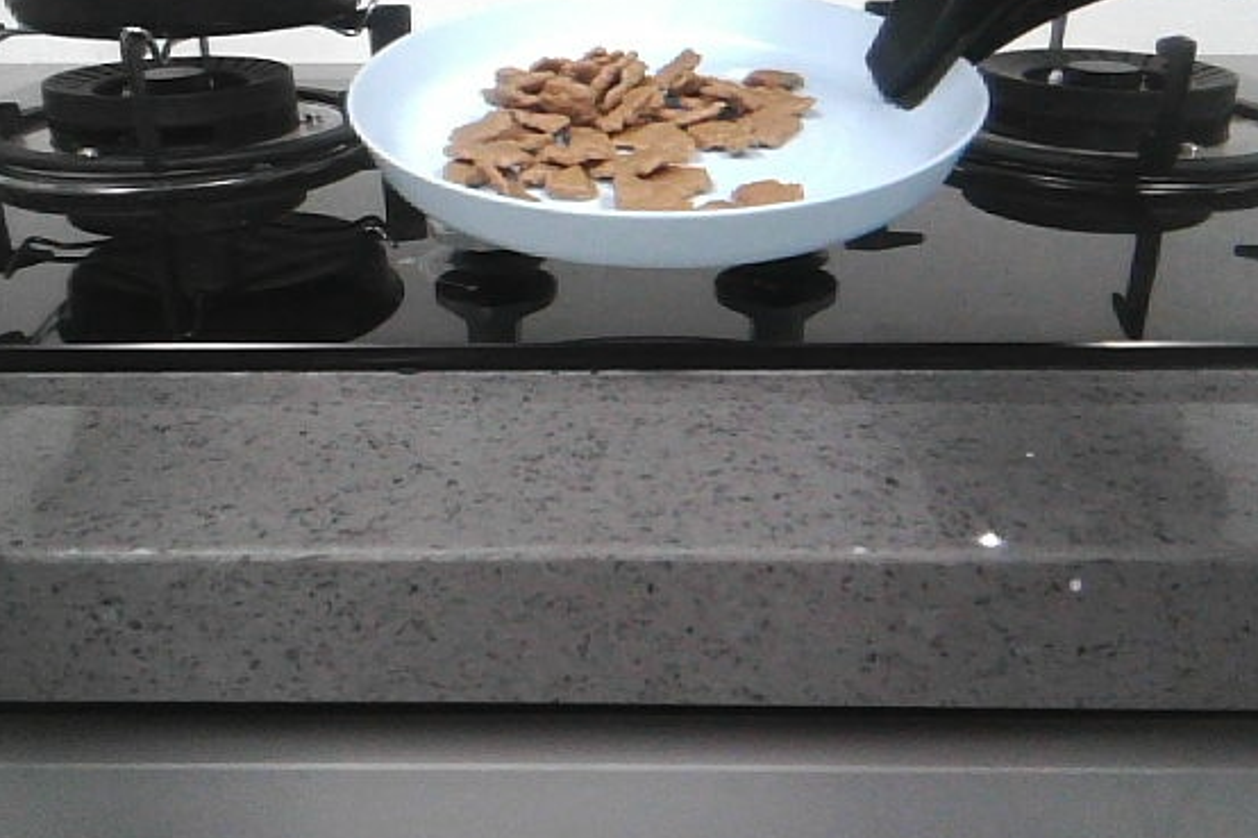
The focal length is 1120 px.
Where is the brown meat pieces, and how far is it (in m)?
(625, 128), 0.328 m
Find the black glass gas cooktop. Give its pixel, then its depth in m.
(114, 210), 0.453 m
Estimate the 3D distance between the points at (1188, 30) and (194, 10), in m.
0.66
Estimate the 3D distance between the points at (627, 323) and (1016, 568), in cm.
64.2
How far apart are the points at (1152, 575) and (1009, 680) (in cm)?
3.8
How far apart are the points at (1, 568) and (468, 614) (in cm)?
9.9
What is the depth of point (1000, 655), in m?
0.24
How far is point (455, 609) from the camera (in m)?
0.24
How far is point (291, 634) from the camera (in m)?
0.24
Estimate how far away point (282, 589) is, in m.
0.24
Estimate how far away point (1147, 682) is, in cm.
24.3
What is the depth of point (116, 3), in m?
0.44
